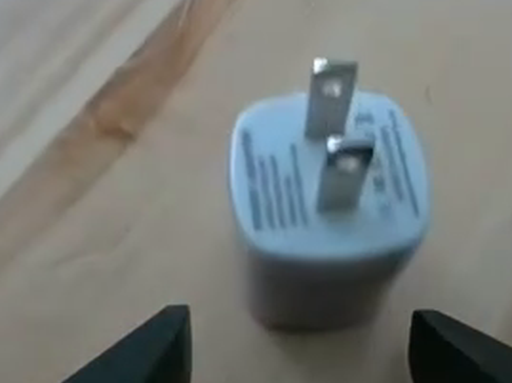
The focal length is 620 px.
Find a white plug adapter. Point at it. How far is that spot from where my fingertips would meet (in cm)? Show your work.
Where the fingertips would meet: at (298, 340), depth ≈ 11.0 cm
White plug adapter: at (326, 166), depth ≈ 8.1 cm
Forward = object depth - fingertip depth = 8.1 - 11.0 = -2.9 cm
Right of the fingertips ≈ 0.1 cm
Down from the fingertips ≈ -2.8 cm
Total distance = √(forward² + right² + down²) = √((-2.9)² + 0.1² + (-2.8)²) = 4.0 cm
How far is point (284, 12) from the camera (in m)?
0.155
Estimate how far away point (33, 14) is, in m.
0.153
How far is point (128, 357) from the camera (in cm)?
8.1
